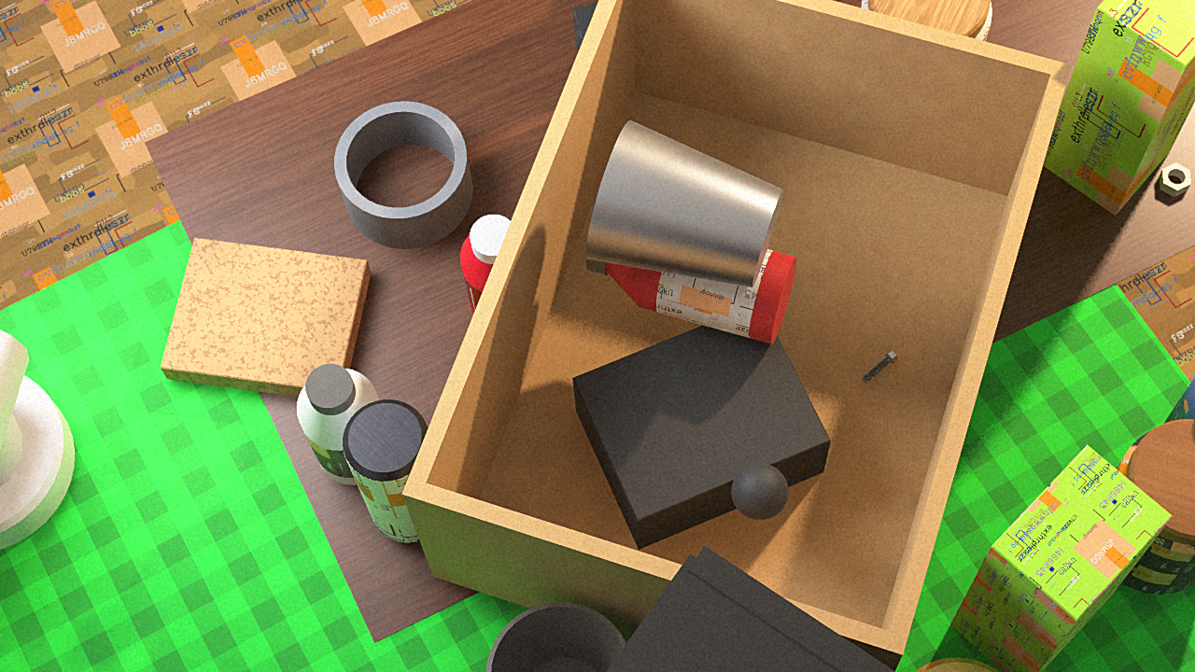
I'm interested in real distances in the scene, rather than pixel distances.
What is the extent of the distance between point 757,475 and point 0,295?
3.835 ft

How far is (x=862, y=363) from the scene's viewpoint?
1.34m

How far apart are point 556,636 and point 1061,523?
1.068 feet

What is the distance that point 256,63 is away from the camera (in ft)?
7.26

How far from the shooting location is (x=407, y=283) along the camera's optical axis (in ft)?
4.51

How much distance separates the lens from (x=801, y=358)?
1340 mm

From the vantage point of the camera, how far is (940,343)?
4.400 feet

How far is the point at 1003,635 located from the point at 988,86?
352mm

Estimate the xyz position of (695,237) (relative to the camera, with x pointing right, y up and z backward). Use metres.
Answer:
(0.059, 0.059, -1.174)

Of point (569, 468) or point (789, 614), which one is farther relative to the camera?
point (569, 468)

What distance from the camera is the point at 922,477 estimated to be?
1.30m

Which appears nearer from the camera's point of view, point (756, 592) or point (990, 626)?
point (756, 592)

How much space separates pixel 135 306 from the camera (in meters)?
1.38

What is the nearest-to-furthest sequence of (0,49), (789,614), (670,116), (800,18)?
(789,614), (800,18), (670,116), (0,49)

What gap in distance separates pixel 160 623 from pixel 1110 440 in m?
0.65

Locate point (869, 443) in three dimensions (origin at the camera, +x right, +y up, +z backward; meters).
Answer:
(0.183, -0.073, -1.314)

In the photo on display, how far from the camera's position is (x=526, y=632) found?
1214 mm
